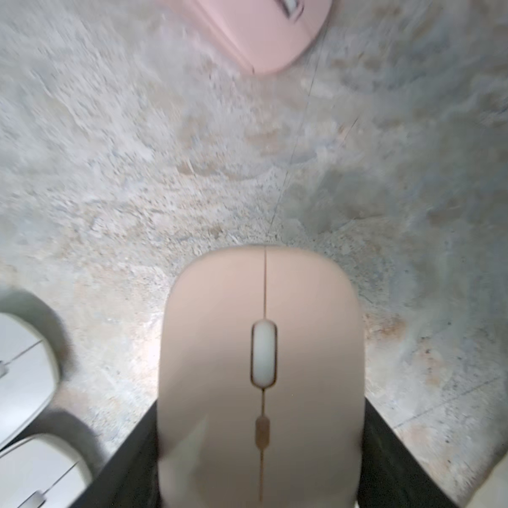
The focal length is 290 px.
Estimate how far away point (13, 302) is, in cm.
14.7
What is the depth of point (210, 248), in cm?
14.6
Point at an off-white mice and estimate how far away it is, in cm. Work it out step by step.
Location: (248, 348)
Opposite edges: (159, 376), (363, 376)
Apparent span = 363 - 159 = 204 px
Physical span ~ 5.1 cm
Distance from the camera = focal length * physical span / apparent span = 290 * 5.1 / 204 = 7.2 cm
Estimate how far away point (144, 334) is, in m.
0.15
